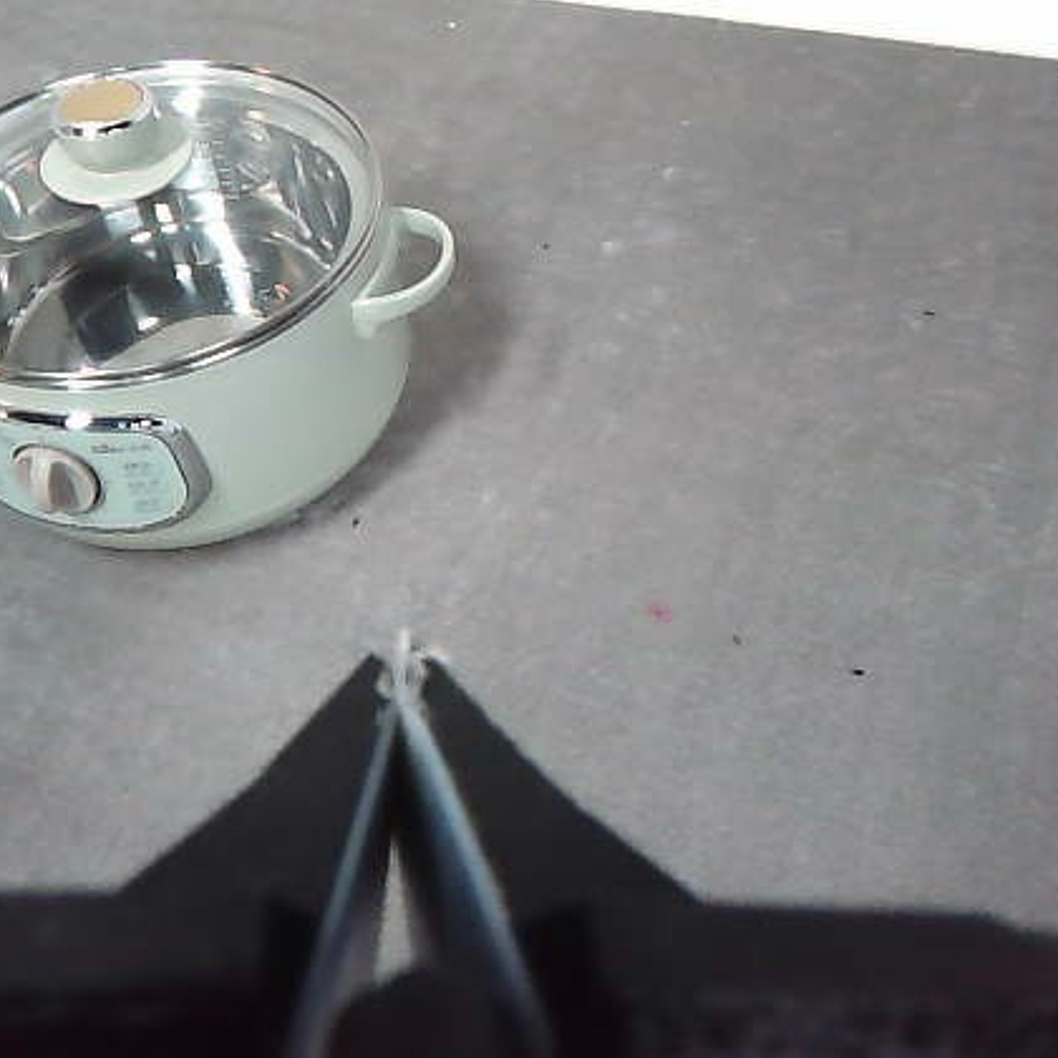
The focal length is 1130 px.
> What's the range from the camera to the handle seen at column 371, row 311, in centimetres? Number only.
51.0
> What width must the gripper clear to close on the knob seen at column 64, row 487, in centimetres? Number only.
3.5
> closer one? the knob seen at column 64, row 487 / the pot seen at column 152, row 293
knob
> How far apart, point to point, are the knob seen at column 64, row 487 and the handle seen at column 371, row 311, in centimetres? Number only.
15.6
